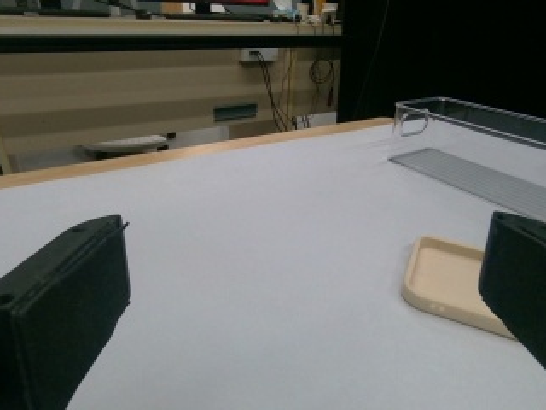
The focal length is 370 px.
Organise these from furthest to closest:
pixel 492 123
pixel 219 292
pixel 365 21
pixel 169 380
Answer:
pixel 365 21
pixel 492 123
pixel 219 292
pixel 169 380

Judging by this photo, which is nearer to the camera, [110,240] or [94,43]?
[110,240]

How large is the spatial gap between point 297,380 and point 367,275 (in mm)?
105

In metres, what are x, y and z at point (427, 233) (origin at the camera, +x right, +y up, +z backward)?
(0.136, -0.025, -0.329)

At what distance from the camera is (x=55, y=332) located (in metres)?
0.06

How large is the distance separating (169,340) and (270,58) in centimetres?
156.8

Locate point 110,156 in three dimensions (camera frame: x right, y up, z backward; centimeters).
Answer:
(-90.4, 26.9, -203.0)

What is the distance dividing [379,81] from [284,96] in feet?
1.52

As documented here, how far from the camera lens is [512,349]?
0.21m

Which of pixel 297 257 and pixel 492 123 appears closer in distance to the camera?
pixel 297 257

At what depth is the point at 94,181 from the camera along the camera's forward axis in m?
0.39

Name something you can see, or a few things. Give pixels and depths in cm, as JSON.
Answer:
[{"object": "case", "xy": [451, 282], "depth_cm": 26.6}]

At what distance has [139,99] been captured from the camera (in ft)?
4.62

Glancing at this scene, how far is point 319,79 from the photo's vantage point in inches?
71.30

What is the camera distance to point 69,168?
18.49 inches

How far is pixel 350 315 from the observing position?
23.5 cm

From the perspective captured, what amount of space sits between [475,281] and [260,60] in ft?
4.88

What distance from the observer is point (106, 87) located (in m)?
1.33
